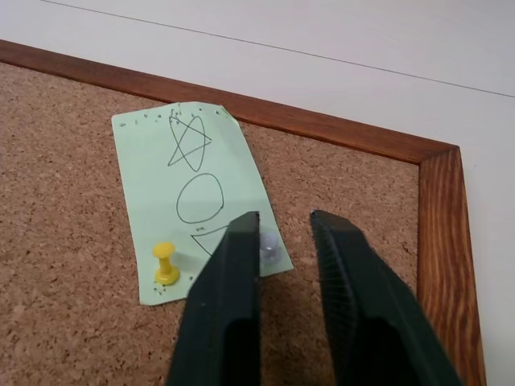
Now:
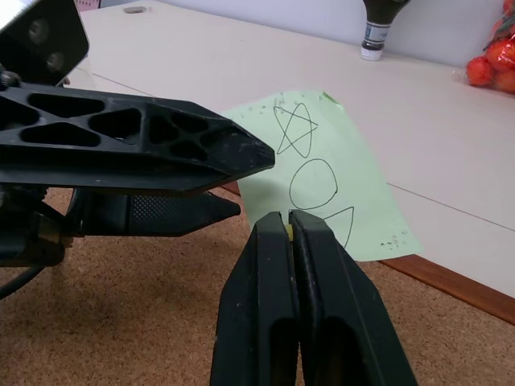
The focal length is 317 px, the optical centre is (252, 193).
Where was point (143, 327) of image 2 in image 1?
out of view
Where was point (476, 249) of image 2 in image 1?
[367, 97]
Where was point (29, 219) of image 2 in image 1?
out of view
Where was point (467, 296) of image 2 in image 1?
[348, 140]
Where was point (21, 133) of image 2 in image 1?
moved
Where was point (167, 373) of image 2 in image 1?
out of view
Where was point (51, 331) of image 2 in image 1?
out of view
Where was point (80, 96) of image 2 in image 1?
moved
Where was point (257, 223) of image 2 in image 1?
on the gripper
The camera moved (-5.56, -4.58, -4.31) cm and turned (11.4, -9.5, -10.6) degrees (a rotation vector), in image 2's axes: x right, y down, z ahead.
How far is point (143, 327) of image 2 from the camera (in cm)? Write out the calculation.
Match in image 1: out of view, so can't triangulate
Depth by eye ≈ 16.1 cm
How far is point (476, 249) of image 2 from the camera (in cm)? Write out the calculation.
Match in image 1: (367, 97)
Lens distortion: small
Without the rotation = (367, 97) rotated by (-11.4, 9.5, 10.6) degrees = (437, 186)
Shift in y = 186 - 249 = -63 px
Pixels from centre = 186 - 193 = -7 px
Depth = (focal length · move down - pixels from centre · move ahead) / shift = (317 · (-4.58) - (-7) · (-4.31)) / (-63) = (-1451.86 - 30.17) / (-63) = -1482.03 / (-63) = 23.5 cm
